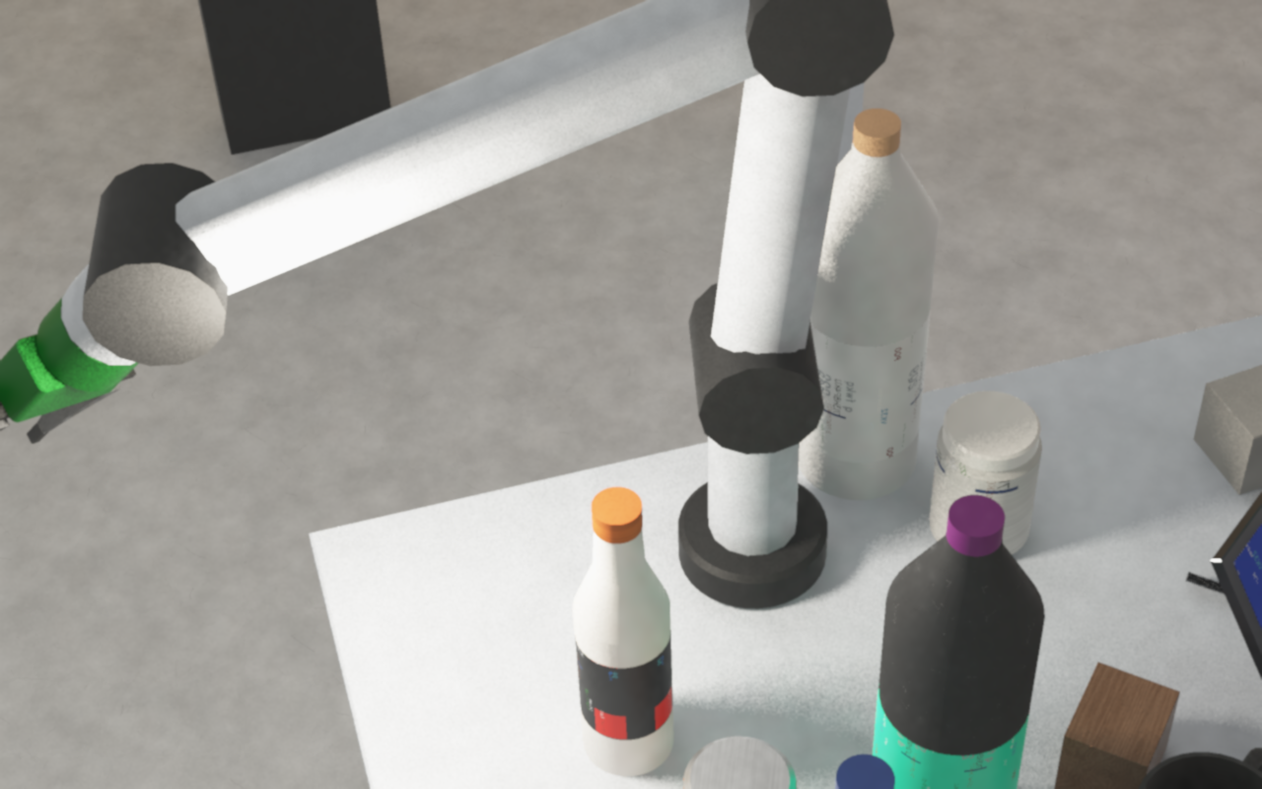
nearer the camera, the bottle at <958, 659> or the jar at <988, 461>: bottle
nearer the camera, the point at <691, 438> or the block at <1116, 732>: block at <1116, 732>
nearer the camera, the point at <601, 305> or the point at <697, 511>: point at <697, 511>
nearer the camera, the point at <378, 260> or the point at <605, 661>: point at <605, 661>
est. distance the point at <691, 438> to the block at <1116, 732> (centimetres): 145
the point at <167, 176> depth from viewpoint (centimetres): 126
the point at <578, 596> range from camera (centimetres): 135
